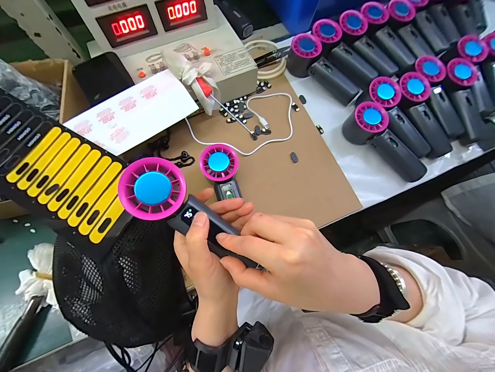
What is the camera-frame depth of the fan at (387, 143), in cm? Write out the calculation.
Edge pixels: (351, 113), (425, 173)
Real size across the line of sight ≈ 16.5 cm
Size in pixels = √((425 - 351)² + (173 - 113)²) = 95 px
Focal length ≈ 210 px
Distance = focal length · real size / size in pixels = 210 · 16.5 / 95 = 36.5 cm
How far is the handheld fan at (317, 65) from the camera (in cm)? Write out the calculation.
Edge pixels: (291, 40), (351, 100)
Real size across the line of sight ≈ 16.4 cm
Size in pixels = √((351 - 291)² + (100 - 40)²) = 85 px
Distance = focal length · real size / size in pixels = 210 · 16.4 / 85 = 40.5 cm
